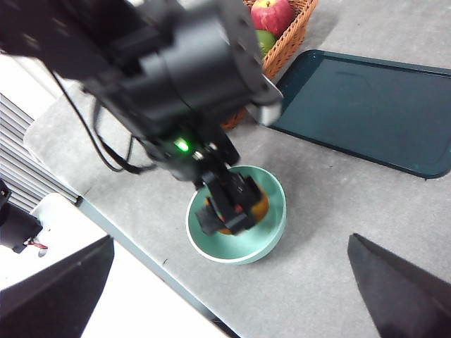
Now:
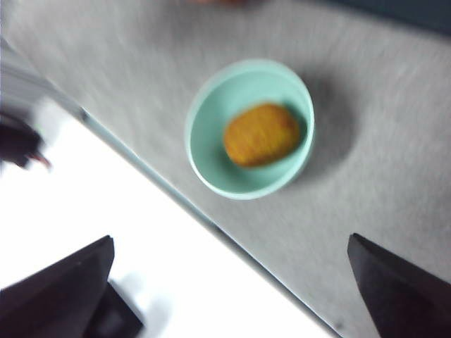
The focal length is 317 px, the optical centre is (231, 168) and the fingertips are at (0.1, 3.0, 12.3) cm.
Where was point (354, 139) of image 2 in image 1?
[314, 227]
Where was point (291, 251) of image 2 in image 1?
[266, 321]
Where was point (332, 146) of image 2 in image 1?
[298, 231]
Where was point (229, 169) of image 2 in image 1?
[213, 237]
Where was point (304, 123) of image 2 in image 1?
[278, 209]
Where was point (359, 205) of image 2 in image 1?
[321, 277]
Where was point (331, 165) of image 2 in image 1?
[298, 246]
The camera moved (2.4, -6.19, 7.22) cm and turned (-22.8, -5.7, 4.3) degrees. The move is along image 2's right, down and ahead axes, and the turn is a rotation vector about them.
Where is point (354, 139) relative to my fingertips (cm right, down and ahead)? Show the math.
Same point in image 1: (314, 227)
Lens distortion: small
Without the rotation = (314, 227) rotated by (22.8, 5.7, -4.3) degrees = (350, 91)
Parallax in y = 91 - 139 = -48 px
Pixels from centre = 91 - 168 = -77 px
Depth = (focal length * move down - pixels from centre * move ahead) / parallax = (317 * (-6.19) - (-77) * 7.22) / (-48) = (-1962.23 - (-555.94)) / (-48) = -1406.29 / (-48) = 29.3 cm
Right of the camera = (x - centre x) * depth / focal length = (354 - 231) * 29.3 / 317 = 11.4 cm
Down from the camera = (y - centre y) * depth / focal length = (139 - 168) * 29.3 / 317 = -2.7 cm
From the fingertips = (right, down, depth) - fingertips = (11.4, -2.7, 29.3) - (0.1, 3.0, 12.3) = (11.3, -5.7, 17.0) cm
Between the fingers? no
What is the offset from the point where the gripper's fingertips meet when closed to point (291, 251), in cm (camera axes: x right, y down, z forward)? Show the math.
Same point in image 1: (266, 321)
Lens distortion: small
Without the rotation = (266, 321) rotated by (22.8, 5.7, -4.3) degrees = (300, 182)
Parallax in y = 182 - 251 = -69 px
Pixels from centre = 182 - 168 = 14 px
Depth = (focal length * move down - pixels from centre * move ahead) / parallax = (317 * (-6.19) - 14 * 7.22) / (-69) = (-1962.23 - 101.08) / (-69) = -2063.31 / (-69) = 29.9 cm
Right of the camera = (x - centre x) * depth / focal length = (291 - 231) * 29.9 / 317 = 5.7 cm
Down from the camera = (y - centre y) * depth / focal length = (251 - 168) * 29.9 / 317 = 7.8 cm
From the fingertips = (right, down, depth) - fingertips = (5.7, 7.8, 29.9) - (0.1, 3.0, 12.3) = (5.6, 4.8, 17.6) cm
Between the fingers? no
